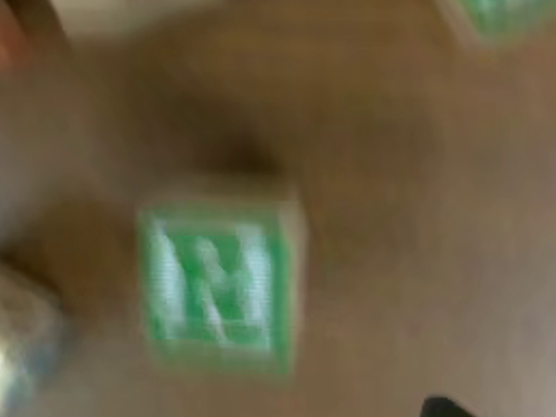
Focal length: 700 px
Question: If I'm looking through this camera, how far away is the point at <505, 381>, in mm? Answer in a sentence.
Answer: That's 174 mm.

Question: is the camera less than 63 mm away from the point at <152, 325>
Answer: No.

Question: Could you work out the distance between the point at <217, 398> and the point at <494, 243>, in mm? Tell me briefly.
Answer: Roughly 79 mm.

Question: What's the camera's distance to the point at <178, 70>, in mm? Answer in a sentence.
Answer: The camera is 165 mm from the point at <178, 70>.

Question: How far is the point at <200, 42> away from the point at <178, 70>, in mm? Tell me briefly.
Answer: Around 8 mm.

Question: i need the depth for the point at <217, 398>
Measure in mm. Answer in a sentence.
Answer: It's about 185 mm away.

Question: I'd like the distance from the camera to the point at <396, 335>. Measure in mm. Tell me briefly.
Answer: About 175 mm from the camera.

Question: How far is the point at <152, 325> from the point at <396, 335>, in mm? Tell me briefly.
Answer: Close to 61 mm.

